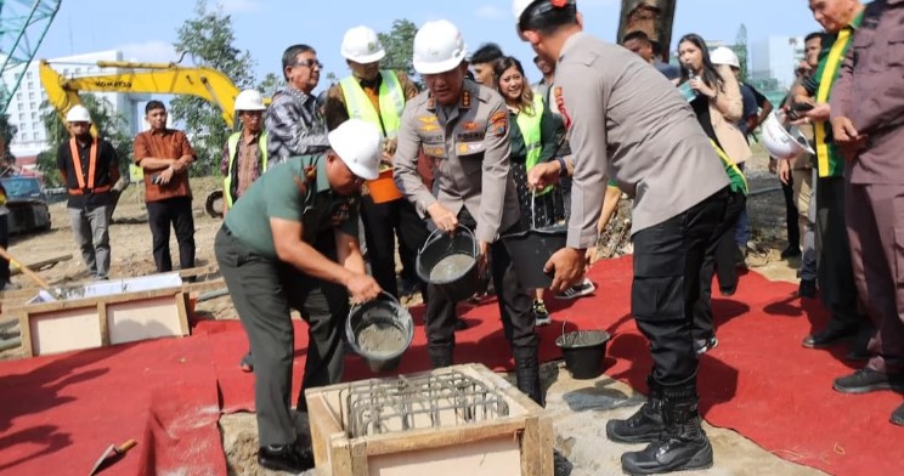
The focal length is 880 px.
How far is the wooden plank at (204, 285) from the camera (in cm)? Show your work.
Edges: (183, 289), (224, 282)
Physical span ≈ 28.5 cm
Span in the image = √((224 − 183)² + (289 − 282)²) = 42 px
Depth = focal length × physical span / span in the image = 880 × 28.5 / 42 = 597.1 cm
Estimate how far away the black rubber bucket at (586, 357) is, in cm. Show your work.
Edges: (555, 340), (610, 339)
Physical span ≈ 27.7 cm
Span in the image = √((610 − 555)² + (340 − 339)²) = 55 px
Depth = focal length × physical span / span in the image = 880 × 27.7 / 55 = 443.2 cm
